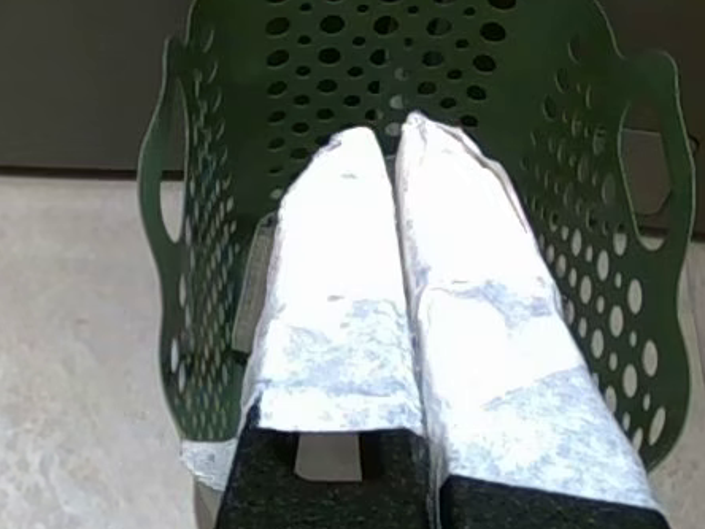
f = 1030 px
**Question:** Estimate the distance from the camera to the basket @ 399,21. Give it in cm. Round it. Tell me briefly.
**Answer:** The scene depth at the basket @ 399,21 is 75 centimetres.

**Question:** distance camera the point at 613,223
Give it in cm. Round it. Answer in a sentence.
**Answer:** The point at 613,223 has a depth from the camera of 65 centimetres.

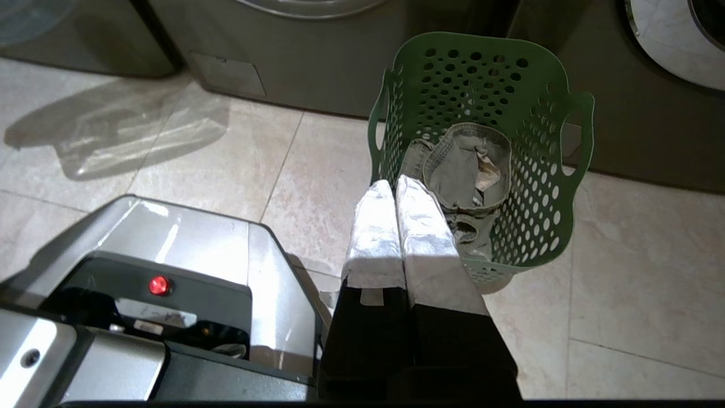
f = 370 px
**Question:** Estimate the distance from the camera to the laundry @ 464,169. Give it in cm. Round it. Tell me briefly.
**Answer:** The scene depth at the laundry @ 464,169 is 78 centimetres.

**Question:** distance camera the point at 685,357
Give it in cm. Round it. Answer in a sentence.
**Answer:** The point at 685,357 has a depth from the camera of 71 centimetres.

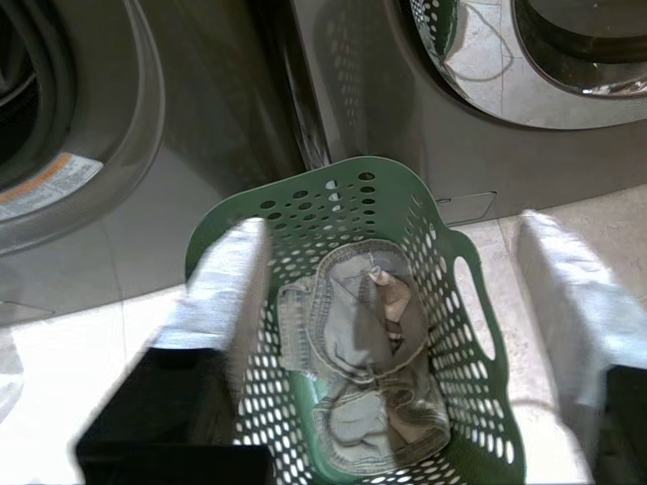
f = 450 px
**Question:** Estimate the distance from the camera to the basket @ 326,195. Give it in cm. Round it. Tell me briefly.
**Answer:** The scene depth at the basket @ 326,195 is 56 centimetres.

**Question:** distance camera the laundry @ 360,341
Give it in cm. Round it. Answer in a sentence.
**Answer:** The laundry @ 360,341 has a depth from the camera of 68 centimetres.

